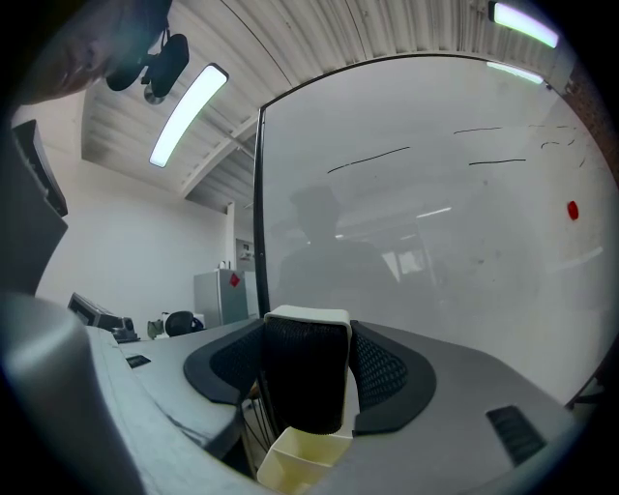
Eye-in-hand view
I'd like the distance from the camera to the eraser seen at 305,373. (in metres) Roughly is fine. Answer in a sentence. Looking through the camera, the eraser seen at 305,373 is about 0.09 metres away.
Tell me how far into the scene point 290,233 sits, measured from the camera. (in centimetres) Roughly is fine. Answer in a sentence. From the viewpoint of this photo, point 290,233 is 21 centimetres away.
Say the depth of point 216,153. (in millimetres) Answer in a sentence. The camera sees point 216,153 at a depth of 1536 millimetres.
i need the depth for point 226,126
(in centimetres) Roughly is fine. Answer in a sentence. Along the camera's viewing axis, point 226,126 is 135 centimetres out.
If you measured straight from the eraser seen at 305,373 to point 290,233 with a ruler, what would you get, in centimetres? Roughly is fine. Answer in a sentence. The straight-line distance between the eraser seen at 305,373 and point 290,233 is 17 centimetres.
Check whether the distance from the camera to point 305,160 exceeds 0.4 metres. no
